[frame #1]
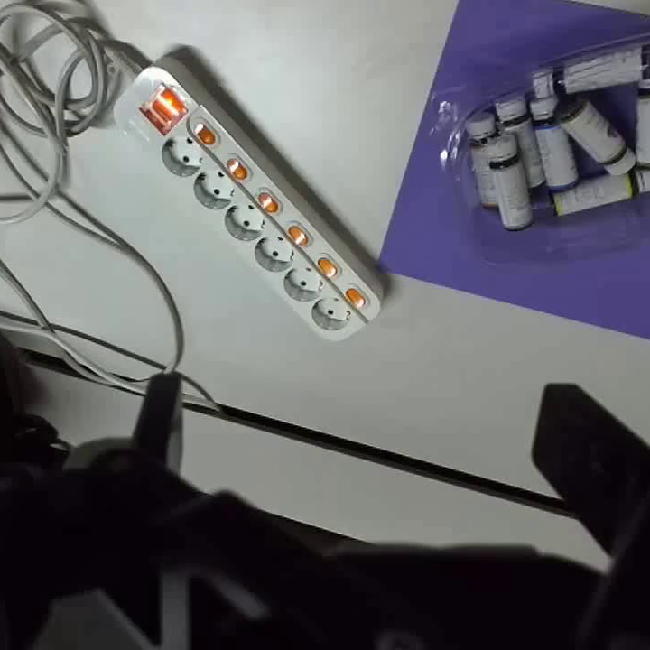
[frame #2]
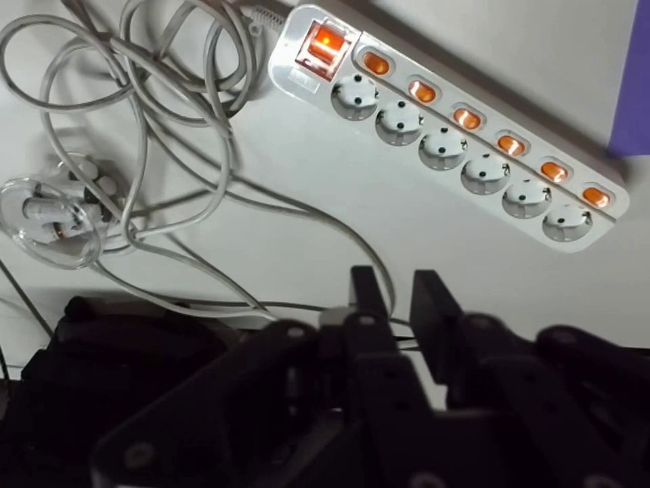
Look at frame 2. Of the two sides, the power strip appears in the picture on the right.
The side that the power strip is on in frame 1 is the left.
